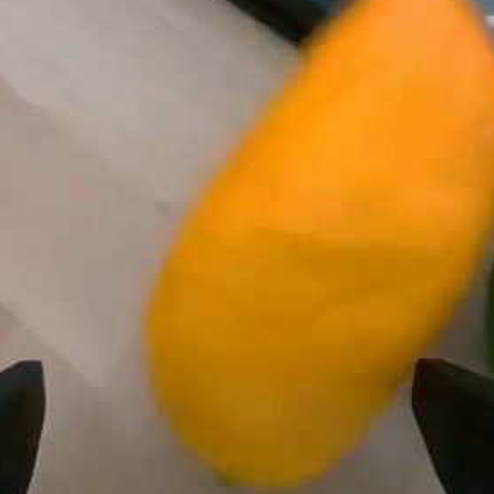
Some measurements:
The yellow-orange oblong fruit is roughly 2.0 inches across.
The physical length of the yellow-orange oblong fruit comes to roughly 4.1 inches.
